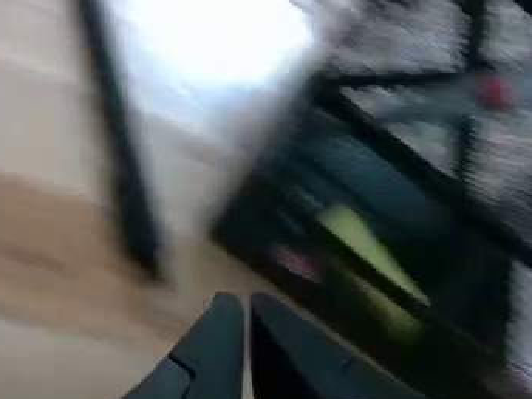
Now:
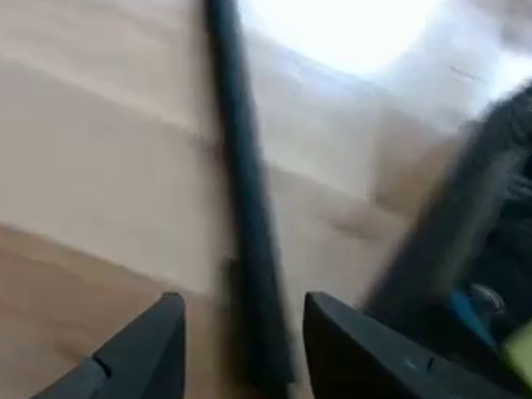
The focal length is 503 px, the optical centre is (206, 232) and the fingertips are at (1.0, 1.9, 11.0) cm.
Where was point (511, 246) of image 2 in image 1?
[319, 163]
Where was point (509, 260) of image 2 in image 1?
[317, 172]
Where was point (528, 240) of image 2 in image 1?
[329, 158]
